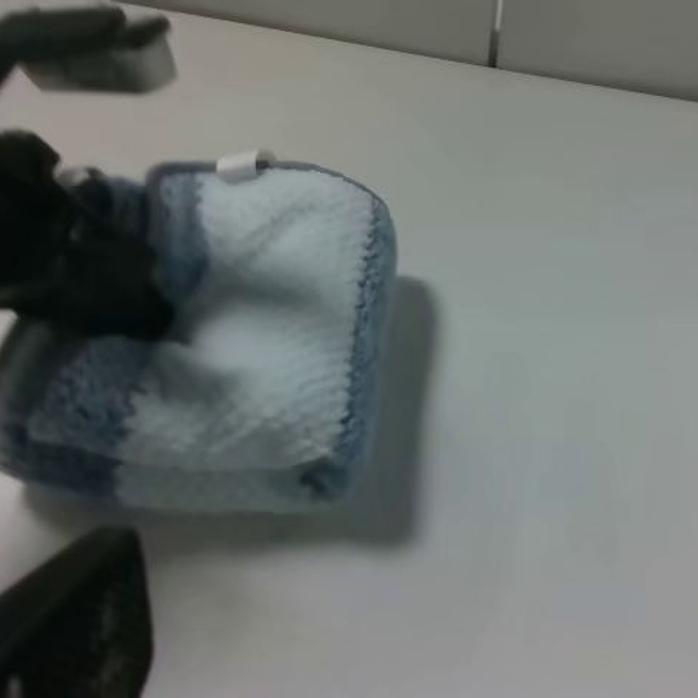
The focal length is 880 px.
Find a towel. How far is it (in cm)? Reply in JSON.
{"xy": [242, 413], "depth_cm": 37.4}
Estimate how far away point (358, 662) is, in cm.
37.6
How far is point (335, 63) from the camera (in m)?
0.67
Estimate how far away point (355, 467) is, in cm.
38.7
